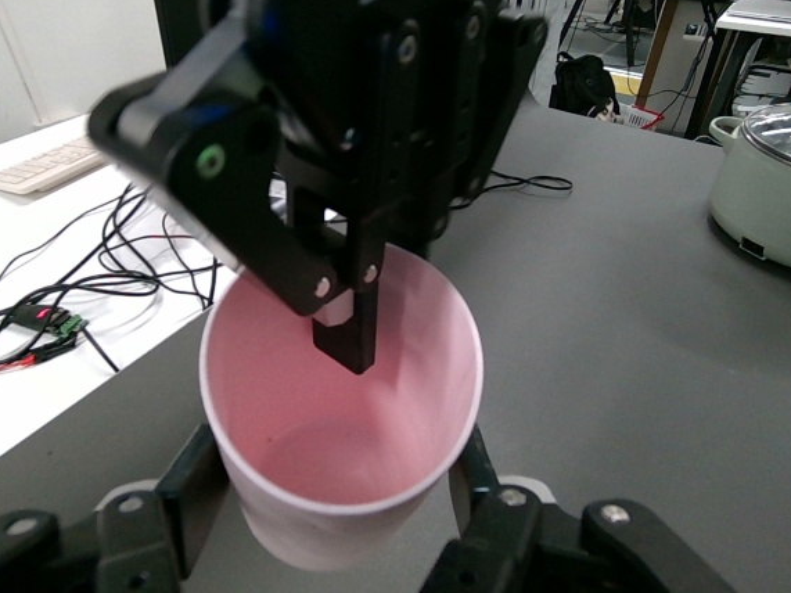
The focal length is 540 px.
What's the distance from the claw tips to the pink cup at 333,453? 27 mm
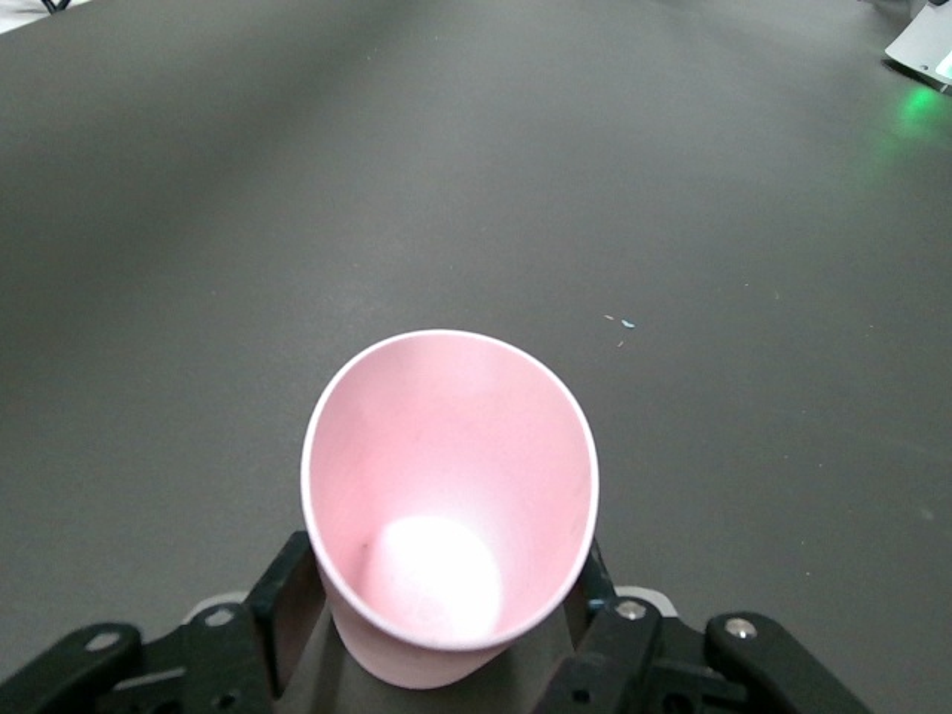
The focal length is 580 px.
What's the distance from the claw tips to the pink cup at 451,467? 34 mm
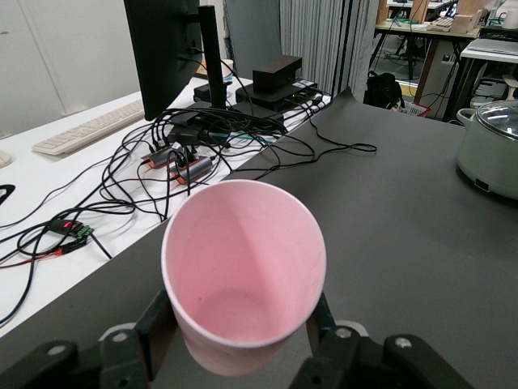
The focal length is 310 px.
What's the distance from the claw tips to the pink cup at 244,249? 36 mm
